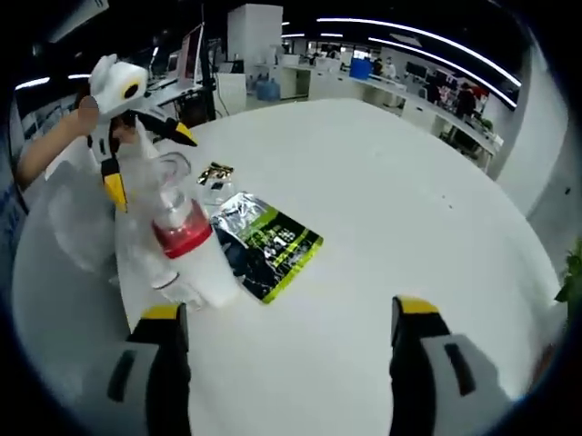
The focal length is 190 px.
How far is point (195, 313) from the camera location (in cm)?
17.8

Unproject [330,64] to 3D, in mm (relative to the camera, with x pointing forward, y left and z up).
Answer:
(2073, -599, 2209)

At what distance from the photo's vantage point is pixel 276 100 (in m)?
2.955

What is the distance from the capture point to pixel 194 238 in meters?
0.104

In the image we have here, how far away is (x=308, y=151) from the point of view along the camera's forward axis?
1.361 feet

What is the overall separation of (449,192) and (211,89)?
0.867 metres

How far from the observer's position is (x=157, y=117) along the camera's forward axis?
20.6 centimetres

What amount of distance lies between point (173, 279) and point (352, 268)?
19.9 centimetres

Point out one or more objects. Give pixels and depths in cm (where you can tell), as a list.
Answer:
- white tube [215,272]: 13.8 cm
- red band [179,233]

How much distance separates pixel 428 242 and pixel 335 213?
0.170 metres

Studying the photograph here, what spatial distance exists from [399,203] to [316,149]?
0.728 ft

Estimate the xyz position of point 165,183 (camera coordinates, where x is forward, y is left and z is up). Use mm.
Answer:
(77, 59, 16)

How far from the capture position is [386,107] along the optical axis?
298.5cm

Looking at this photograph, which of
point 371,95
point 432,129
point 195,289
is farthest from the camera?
point 371,95

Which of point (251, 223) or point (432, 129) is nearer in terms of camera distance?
point (251, 223)

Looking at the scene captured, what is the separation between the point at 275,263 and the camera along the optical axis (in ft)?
0.742

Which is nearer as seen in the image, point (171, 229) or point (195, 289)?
point (171, 229)

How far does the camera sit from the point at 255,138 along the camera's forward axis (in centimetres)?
45.4
